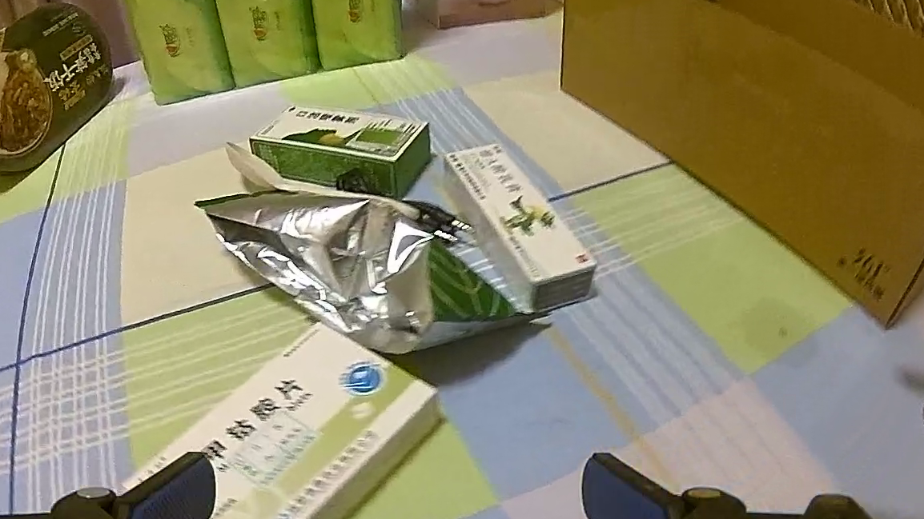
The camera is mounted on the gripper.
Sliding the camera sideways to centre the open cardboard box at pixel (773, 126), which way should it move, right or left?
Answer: Right.
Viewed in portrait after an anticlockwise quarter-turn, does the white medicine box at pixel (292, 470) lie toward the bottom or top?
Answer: Bottom.
